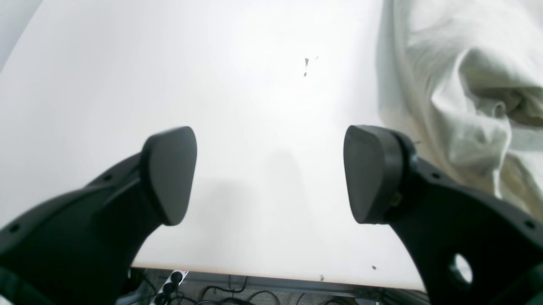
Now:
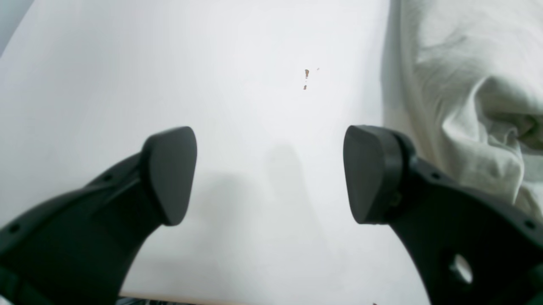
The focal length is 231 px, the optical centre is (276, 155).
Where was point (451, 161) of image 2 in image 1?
[441, 130]
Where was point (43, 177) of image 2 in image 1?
[59, 164]
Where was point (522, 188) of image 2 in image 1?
[510, 154]
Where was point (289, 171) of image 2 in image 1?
[290, 151]
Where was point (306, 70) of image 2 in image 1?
[306, 59]
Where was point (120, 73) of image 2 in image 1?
[131, 68]
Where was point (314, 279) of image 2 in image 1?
[316, 248]
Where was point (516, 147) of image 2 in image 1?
[504, 119]
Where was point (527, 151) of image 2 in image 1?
[517, 126]
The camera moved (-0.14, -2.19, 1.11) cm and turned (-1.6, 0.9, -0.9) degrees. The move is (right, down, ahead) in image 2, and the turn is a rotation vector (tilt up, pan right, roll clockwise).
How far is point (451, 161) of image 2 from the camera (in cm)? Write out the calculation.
Same point in image 1: (441, 130)
Lens distortion: small
With the camera's turn undone = (441, 130) rotated by (1.6, -0.9, 0.9) degrees = (437, 126)
Parallax in y = 126 − 161 = -35 px
Pixels from centre = 126 − 155 = -29 px
Depth = (focal length × move down − pixels from centre × move ahead) ÷ parallax = (231 × (-2.19) − (-29) × 1.11) ÷ (-35) = (-505.89 − (-32.19)) ÷ (-35) = -473.7 ÷ (-35) = 13.5 cm
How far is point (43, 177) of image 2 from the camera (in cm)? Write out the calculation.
Same point in image 1: (59, 164)
Lens distortion: small
With the camera's turn undone = (59, 164) rotated by (1.6, -0.9, 0.9) degrees = (52, 154)
Parallax in y = 154 − 177 = -23 px
Pixels from centre = 154 − 155 = -1 px
Depth = (focal length × move down − pixels from centre × move ahead) ÷ parallax = (231 × (-2.19) − (-1) × 1.11) ÷ (-23) = (-505.89 − (-1.11)) ÷ (-23) = -504.78 ÷ (-23) = 21.9 cm
